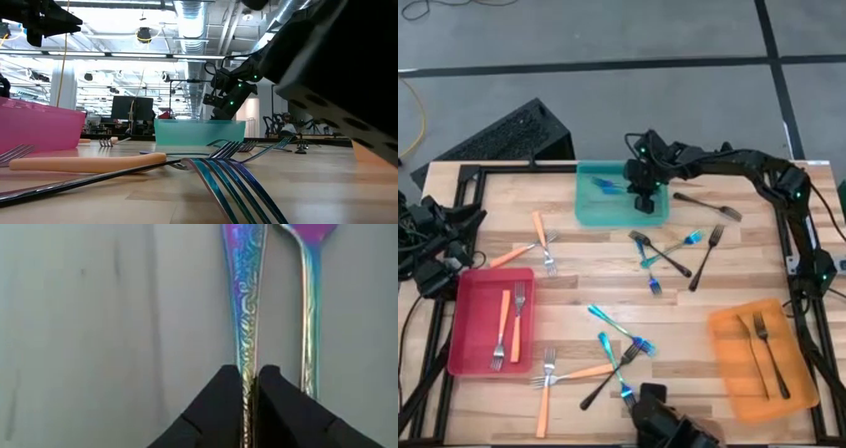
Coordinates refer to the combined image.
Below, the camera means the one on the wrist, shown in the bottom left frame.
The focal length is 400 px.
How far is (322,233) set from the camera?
130mm

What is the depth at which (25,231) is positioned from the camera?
133mm

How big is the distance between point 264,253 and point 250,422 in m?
0.061

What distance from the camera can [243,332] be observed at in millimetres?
120

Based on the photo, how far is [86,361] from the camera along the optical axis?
12.3 centimetres

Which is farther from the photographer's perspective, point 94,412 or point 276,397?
point 94,412

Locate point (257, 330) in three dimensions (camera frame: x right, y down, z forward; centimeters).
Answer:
(1.9, -0.2, 12.5)

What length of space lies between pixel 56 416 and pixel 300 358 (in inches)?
2.93

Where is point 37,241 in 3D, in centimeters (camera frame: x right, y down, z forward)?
(-5.3, -3.1, 13.3)

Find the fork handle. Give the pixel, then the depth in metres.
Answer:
(242,252), 0.125 metres

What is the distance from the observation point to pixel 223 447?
64 mm

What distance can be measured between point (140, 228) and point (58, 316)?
0.040 meters

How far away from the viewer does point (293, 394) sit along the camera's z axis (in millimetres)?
86

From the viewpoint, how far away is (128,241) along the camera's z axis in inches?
5.25

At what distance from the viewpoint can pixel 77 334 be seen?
0.411 feet

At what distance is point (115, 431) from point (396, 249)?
109mm

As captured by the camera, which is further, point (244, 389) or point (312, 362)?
point (312, 362)

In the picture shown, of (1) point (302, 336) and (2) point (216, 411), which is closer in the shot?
(2) point (216, 411)
